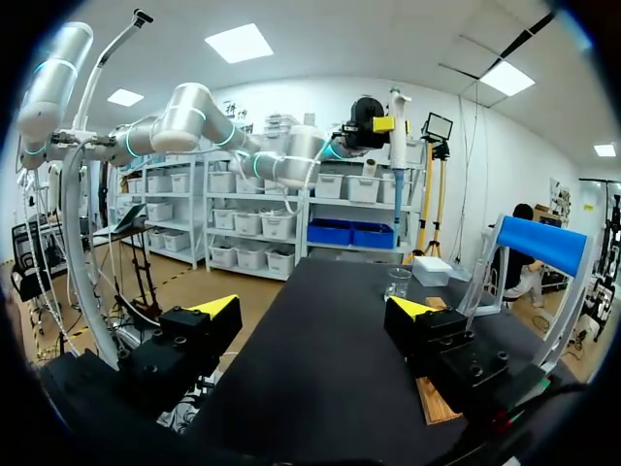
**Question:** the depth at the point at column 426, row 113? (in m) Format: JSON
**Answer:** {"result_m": 2.07}

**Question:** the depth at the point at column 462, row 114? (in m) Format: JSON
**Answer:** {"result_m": 1.97}

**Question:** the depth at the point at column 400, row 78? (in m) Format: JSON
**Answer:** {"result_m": 1.96}

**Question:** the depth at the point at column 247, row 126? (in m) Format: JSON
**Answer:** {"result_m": 2.45}

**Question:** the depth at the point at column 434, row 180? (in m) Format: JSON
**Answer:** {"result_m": 2.18}

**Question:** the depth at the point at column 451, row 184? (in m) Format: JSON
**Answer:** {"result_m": 2.17}

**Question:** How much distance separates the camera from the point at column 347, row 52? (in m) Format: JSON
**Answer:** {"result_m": 1.63}

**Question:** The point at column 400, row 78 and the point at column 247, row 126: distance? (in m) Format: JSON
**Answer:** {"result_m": 2.15}

